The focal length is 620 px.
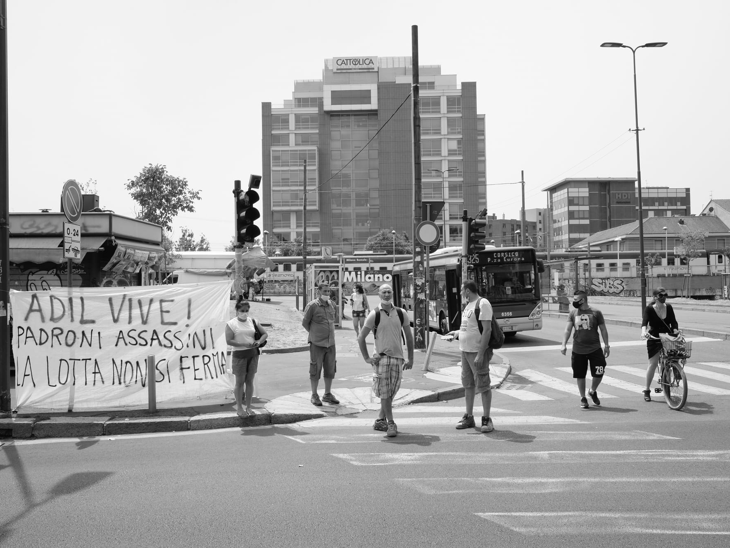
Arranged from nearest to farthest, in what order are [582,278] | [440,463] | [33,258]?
[440,463] < [33,258] < [582,278]

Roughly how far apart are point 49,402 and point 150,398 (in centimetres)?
151

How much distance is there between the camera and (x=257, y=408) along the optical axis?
888 cm

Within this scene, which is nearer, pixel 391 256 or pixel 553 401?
pixel 553 401

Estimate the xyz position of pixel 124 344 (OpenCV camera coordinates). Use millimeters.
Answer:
(-3582, 1054, 9226)

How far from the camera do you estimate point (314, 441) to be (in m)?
7.28

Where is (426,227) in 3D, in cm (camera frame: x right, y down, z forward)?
(138, -103, 1382)

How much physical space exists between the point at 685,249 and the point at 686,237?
70.1 inches

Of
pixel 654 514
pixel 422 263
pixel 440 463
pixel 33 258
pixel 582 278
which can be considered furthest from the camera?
pixel 582 278

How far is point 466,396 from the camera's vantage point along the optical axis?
25.8ft

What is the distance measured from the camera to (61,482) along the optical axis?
19.1ft

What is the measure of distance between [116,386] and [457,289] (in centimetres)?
1200

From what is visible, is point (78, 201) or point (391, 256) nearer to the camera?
point (78, 201)

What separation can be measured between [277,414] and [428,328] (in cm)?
622

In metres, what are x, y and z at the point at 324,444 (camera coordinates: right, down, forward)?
(-0.47, 1.96, 7.13)

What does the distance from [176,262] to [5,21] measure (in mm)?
34151

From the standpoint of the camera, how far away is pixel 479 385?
25.1 ft

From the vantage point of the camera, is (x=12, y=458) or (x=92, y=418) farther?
(x=92, y=418)

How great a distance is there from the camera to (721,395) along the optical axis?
975cm

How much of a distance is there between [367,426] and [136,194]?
2485 centimetres

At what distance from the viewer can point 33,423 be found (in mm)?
8084

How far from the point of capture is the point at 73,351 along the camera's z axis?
9068 mm

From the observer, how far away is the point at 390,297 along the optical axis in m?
7.74
